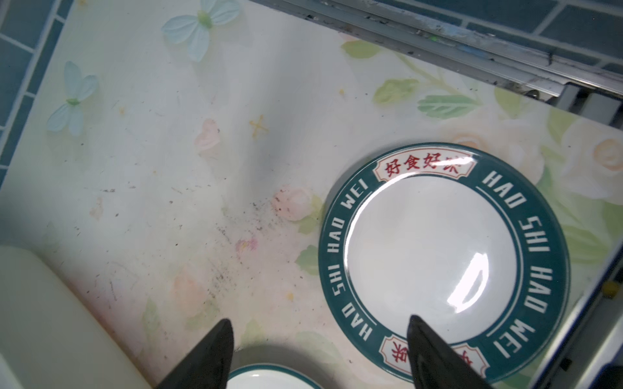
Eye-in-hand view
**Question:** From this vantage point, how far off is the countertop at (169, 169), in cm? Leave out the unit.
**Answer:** 27.4

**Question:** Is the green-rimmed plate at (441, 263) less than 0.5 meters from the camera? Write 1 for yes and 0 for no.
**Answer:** 1

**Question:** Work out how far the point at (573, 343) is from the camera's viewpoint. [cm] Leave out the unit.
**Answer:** 17.0

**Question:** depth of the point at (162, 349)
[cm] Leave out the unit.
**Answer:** 25.5

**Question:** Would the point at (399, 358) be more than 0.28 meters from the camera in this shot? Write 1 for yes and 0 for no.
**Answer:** 0

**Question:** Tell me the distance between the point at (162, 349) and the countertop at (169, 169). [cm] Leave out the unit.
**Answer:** 20.0

